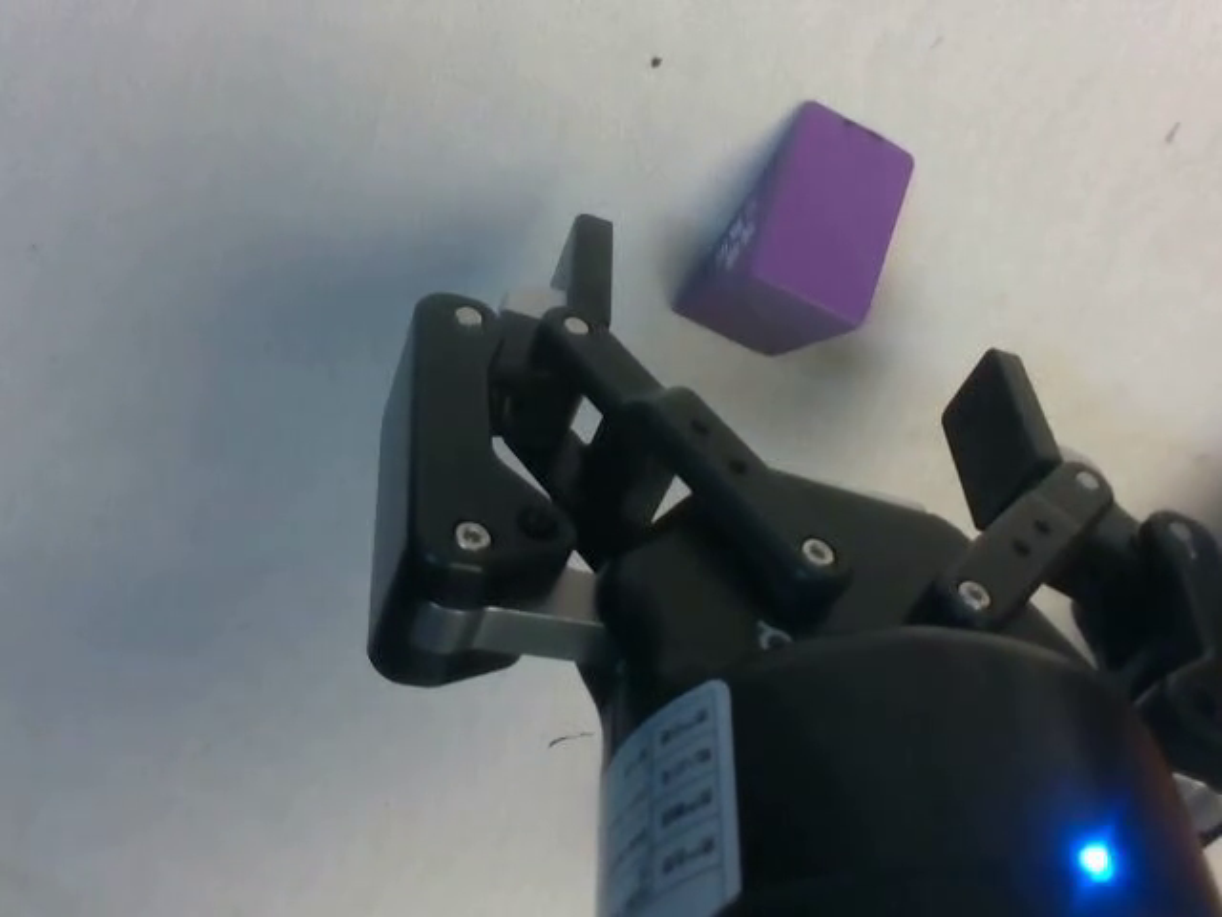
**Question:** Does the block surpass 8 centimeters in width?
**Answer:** No.

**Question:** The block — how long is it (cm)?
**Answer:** 5.6 centimeters.

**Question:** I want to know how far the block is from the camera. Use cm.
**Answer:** 24.0 centimeters.

